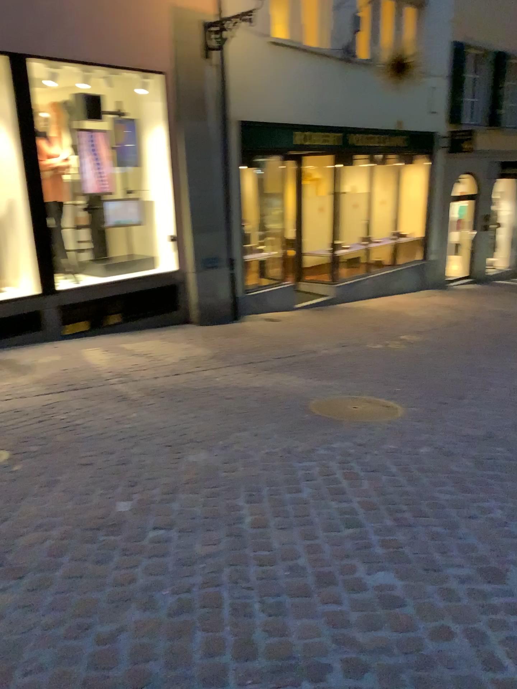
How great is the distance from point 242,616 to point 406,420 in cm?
238

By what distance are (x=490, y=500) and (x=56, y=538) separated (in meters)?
1.98

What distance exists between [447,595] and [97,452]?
206 cm

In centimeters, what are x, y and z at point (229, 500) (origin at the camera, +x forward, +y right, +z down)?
(271, -14, 78)

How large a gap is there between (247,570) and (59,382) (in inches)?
129

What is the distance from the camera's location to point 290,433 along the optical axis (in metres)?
3.65

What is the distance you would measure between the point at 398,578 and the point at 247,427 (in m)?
1.75

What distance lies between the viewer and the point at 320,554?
7.48 feet

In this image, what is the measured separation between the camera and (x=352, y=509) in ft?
8.72

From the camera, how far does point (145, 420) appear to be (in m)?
3.92

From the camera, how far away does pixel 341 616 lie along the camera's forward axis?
191 cm

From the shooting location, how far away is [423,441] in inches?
139

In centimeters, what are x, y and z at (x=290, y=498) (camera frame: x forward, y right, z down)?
(275, 16, 78)

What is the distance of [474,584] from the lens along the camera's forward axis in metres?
2.10

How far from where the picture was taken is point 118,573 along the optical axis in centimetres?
212

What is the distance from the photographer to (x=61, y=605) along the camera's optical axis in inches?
76.3

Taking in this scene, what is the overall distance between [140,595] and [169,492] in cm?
80

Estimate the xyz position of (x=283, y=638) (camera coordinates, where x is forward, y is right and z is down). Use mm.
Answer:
(1803, 80, 951)
